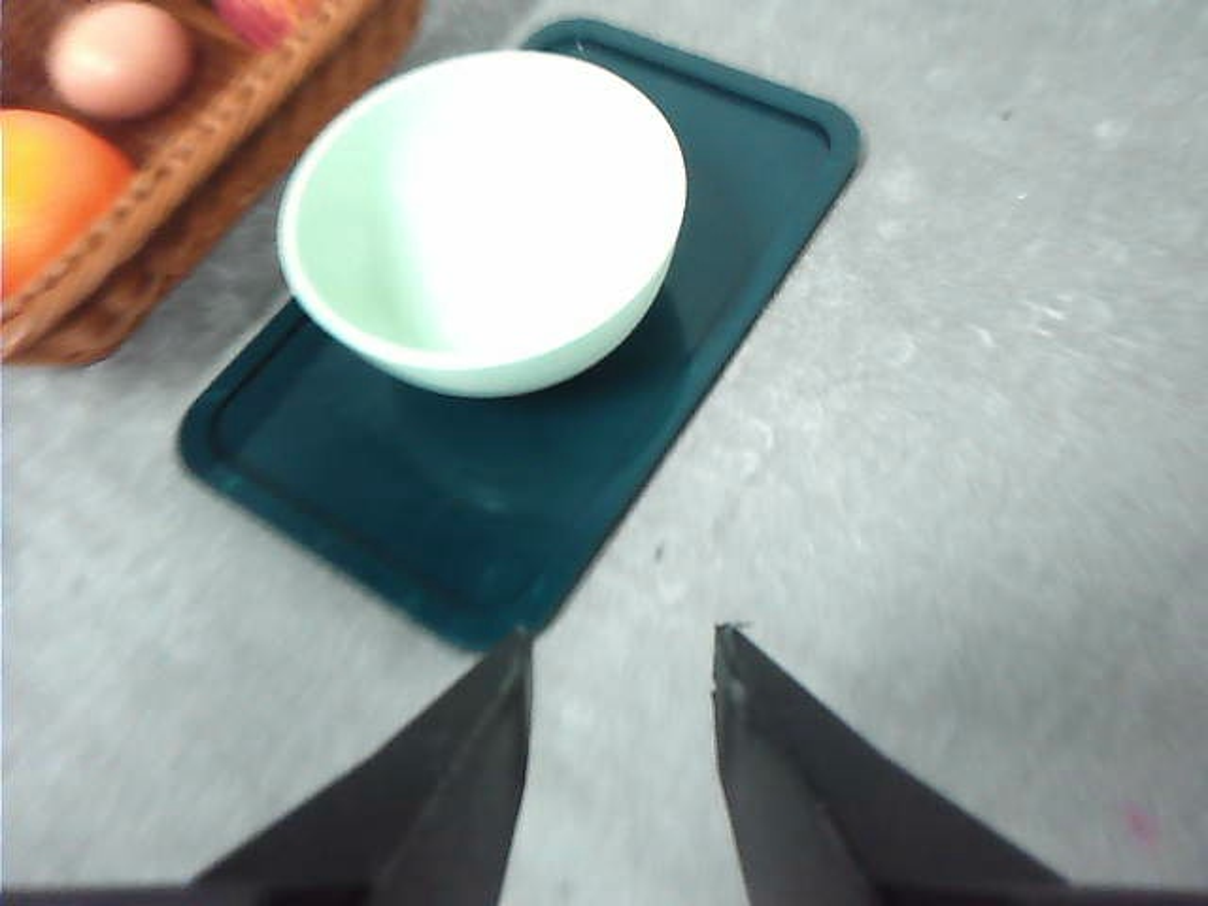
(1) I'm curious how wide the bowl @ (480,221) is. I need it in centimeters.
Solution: about 13.0cm
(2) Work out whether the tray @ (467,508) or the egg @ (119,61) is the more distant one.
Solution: the egg
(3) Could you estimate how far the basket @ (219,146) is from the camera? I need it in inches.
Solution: about 12.3in
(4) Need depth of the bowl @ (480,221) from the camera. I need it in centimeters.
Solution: about 33.3cm
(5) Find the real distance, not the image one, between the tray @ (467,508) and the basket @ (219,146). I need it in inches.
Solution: about 6.3in
